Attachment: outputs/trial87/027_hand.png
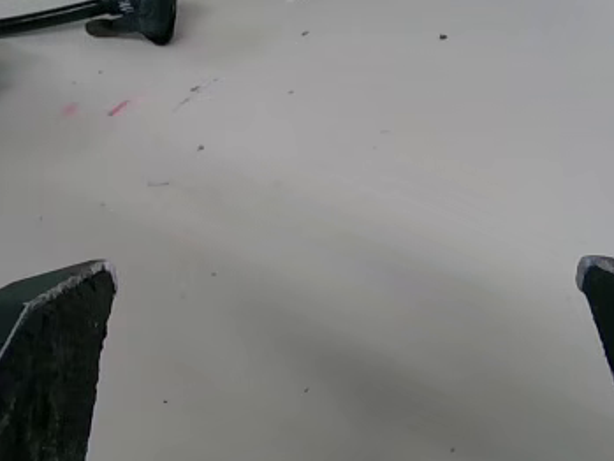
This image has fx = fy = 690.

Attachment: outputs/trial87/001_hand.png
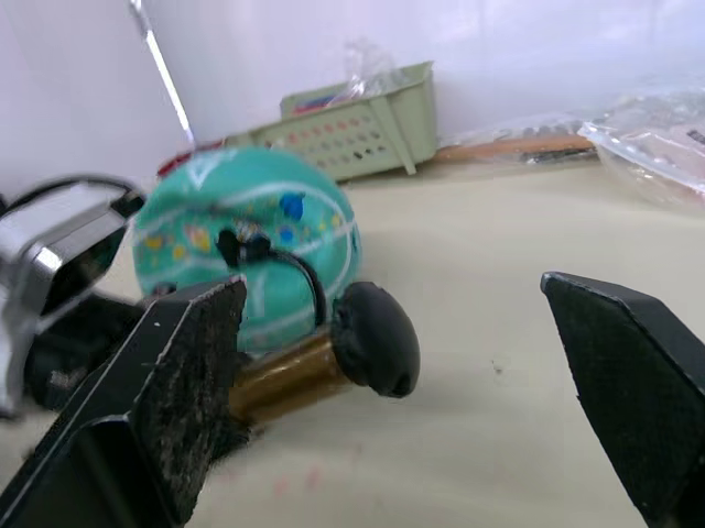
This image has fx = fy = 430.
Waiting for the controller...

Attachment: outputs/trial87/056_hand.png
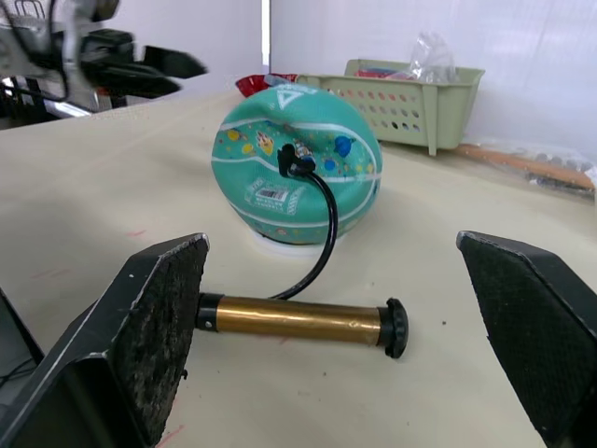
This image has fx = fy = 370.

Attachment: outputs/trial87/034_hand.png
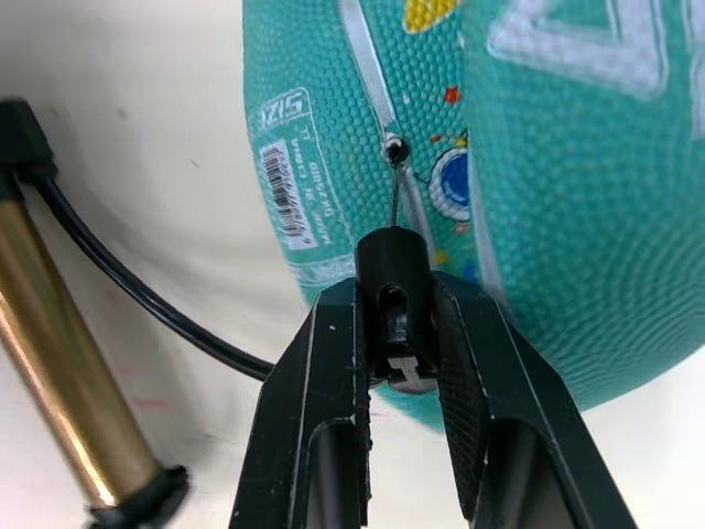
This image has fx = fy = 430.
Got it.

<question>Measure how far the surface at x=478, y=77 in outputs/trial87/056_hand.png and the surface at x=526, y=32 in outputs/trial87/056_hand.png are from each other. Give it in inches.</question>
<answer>Close to 8.5 inches.</answer>
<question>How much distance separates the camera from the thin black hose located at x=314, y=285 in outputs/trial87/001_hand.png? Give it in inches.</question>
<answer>11.8 inches from the camera.</answer>
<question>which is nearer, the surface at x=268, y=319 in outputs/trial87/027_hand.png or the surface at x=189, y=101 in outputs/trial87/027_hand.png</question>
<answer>The nearer one is the surface at x=268, y=319 in outputs/trial87/027_hand.png.</answer>
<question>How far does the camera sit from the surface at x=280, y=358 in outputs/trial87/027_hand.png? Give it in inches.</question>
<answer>The depth is 7.1 inches.</answer>
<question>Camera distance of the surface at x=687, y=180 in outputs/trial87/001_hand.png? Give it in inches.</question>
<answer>Approximately 15.3 inches.</answer>
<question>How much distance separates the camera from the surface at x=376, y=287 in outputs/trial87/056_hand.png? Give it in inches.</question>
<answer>Maybe 13.5 inches.</answer>
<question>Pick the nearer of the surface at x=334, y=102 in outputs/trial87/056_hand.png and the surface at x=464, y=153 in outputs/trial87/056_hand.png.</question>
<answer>The surface at x=334, y=102 in outputs/trial87/056_hand.png is nearer.</answer>
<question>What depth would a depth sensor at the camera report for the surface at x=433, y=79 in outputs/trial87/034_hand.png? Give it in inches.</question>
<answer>4.0 inches from the camera.</answer>
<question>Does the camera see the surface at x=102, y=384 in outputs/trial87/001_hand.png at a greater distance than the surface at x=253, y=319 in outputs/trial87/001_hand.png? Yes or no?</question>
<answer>No</answer>
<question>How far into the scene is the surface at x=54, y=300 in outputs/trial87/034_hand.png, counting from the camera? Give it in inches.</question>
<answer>The depth is 6.6 inches.</answer>
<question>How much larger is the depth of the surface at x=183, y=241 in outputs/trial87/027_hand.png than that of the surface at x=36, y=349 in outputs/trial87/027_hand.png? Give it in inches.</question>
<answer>Looks like 5.5 inches.</answer>
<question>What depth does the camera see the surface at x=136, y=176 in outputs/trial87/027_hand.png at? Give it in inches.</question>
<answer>Around 9.2 inches.</answer>
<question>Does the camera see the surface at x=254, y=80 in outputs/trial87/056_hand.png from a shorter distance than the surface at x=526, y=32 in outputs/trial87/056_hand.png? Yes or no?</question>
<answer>No</answer>
